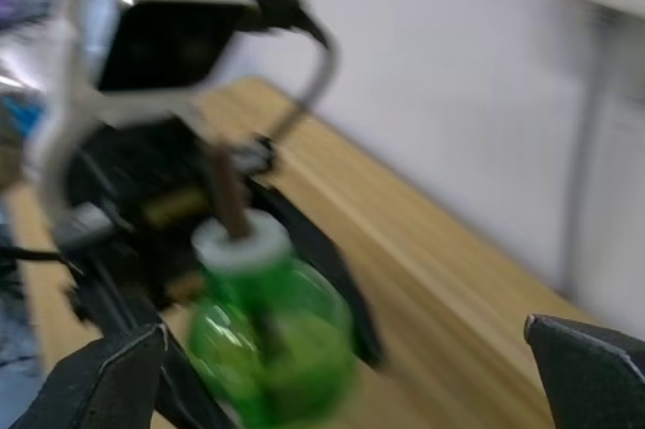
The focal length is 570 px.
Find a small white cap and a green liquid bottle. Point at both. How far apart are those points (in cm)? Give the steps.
Small white cap: at (250, 253), depth ≈ 13.9 cm
Green liquid bottle: at (269, 338), depth ≈ 14.2 cm
Gap in the image plane ≈ 2.2 cm
Depth gap = 14.2 - 13.9 = 0.3 cm
Straight-line distance = sqrt(gap in the image plane^2 + depth gap^2) = sqrt(2.2^2 + 0.3^2) = 2.2 cm
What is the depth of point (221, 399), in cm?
15.0
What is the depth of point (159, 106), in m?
0.20
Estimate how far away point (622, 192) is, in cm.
27.3
